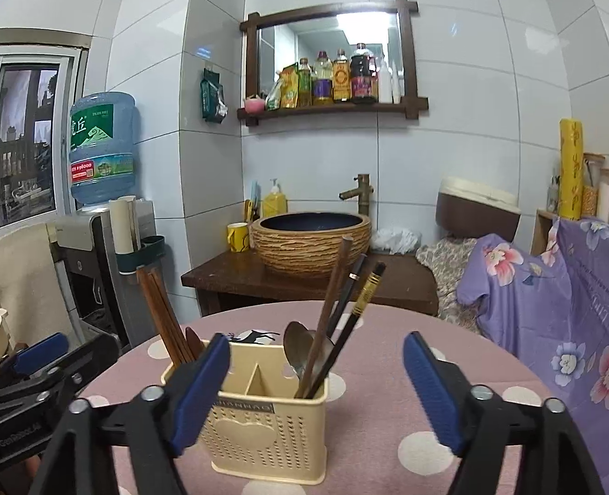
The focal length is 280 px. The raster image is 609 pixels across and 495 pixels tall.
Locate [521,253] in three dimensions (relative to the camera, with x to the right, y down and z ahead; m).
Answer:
(0.561, 0.009, 0.575)

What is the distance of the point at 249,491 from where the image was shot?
0.22 meters

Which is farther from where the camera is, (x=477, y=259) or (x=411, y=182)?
(x=411, y=182)

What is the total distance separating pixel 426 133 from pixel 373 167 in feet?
0.83

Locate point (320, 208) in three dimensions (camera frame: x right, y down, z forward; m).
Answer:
(0.066, -0.158, 1.150)

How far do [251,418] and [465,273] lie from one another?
0.61 m

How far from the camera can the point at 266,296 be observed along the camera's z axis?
775mm

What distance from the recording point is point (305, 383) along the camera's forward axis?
206 millimetres

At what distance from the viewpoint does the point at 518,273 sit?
0.54m

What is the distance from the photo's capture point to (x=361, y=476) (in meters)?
0.23

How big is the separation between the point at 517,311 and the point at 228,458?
65.4cm

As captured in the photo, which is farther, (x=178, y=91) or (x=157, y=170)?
(x=157, y=170)

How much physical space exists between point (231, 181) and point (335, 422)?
1.02 m

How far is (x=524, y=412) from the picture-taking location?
5.8 cm

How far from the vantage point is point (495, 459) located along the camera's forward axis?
42mm

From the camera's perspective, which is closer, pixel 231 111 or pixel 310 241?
pixel 310 241

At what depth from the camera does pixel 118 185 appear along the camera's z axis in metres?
0.80

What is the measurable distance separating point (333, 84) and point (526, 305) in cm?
95.2

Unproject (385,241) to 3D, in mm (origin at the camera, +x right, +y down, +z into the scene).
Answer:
(301, -26, 1022)

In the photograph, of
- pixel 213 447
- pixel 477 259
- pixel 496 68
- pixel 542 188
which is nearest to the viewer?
pixel 213 447

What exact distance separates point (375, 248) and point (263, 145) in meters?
0.64

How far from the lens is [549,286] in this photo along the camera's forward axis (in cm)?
52.2

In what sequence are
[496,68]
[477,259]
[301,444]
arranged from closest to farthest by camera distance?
1. [301,444]
2. [477,259]
3. [496,68]
